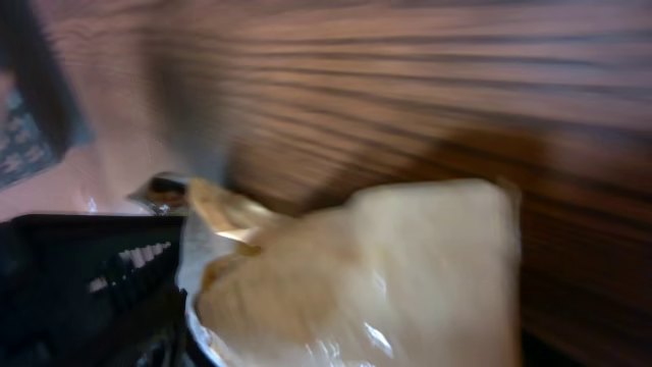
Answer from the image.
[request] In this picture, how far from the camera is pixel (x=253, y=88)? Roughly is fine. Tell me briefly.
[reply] Roughly 124 millimetres from the viewpoint.
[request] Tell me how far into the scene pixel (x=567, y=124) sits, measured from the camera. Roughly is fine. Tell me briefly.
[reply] About 61 millimetres from the camera.
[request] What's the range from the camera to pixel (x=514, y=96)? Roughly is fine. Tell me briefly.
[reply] The depth is 65 millimetres.
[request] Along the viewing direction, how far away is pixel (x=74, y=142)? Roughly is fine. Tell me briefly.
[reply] Estimated at 366 millimetres.
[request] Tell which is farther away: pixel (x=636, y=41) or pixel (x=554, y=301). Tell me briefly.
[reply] Pixel (x=554, y=301), I'd say.
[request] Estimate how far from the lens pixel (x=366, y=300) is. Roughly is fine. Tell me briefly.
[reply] 80 millimetres, roughly.
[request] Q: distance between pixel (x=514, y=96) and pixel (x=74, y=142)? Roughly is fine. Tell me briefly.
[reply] I'd say 437 millimetres.
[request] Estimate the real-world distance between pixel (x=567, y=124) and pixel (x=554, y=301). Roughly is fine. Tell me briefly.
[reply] Approximately 42 millimetres.
